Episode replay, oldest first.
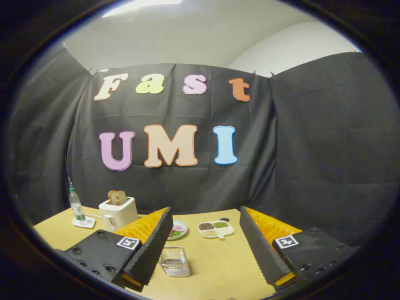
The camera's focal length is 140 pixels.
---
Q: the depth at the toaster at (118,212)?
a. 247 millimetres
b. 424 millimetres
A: b.
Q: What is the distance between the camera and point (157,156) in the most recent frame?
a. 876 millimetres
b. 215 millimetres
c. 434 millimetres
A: a.
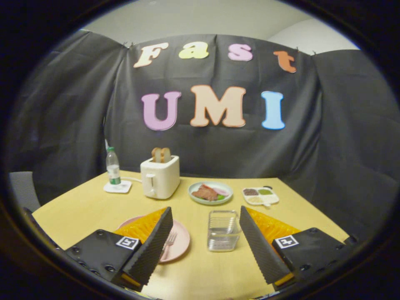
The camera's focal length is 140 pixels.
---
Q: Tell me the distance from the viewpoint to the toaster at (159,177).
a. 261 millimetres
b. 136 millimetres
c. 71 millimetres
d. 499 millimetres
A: d.
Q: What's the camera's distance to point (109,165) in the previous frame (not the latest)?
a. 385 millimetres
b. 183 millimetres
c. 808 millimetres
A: c.
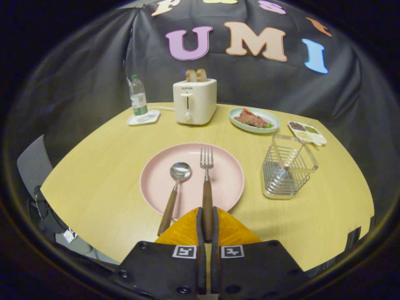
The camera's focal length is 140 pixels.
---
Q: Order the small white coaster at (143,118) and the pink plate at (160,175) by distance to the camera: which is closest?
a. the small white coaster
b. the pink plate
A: b.
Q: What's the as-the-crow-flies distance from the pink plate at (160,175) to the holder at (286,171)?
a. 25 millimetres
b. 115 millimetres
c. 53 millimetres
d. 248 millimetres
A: d.
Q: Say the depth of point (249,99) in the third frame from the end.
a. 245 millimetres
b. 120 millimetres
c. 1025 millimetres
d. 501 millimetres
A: c.
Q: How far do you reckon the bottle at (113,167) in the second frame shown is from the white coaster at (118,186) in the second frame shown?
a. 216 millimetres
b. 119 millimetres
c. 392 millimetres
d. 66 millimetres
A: b.
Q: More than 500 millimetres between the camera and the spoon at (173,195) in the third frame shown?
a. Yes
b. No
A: b.
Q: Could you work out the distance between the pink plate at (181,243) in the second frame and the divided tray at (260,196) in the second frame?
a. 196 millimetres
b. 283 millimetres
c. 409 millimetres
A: c.
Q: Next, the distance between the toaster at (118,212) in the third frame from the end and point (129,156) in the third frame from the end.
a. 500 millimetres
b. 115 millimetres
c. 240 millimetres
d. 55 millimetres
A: a.
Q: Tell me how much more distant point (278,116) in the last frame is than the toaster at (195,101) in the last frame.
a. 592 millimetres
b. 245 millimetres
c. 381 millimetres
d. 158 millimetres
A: d.
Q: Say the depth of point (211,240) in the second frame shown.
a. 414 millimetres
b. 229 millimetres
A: b.
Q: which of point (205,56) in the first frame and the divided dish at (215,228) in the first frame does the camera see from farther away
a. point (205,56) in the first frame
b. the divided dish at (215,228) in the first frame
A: a.
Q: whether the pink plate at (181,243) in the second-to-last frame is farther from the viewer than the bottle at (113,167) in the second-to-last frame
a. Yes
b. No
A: b.
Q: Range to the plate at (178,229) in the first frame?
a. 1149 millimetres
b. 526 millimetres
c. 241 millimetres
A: b.
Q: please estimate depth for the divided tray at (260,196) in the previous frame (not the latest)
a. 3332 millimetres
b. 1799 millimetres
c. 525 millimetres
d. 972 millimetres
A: c.
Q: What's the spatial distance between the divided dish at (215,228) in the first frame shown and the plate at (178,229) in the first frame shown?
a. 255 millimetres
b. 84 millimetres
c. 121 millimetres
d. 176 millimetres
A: d.
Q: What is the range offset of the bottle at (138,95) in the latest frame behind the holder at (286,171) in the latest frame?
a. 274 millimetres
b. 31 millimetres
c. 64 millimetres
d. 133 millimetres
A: a.
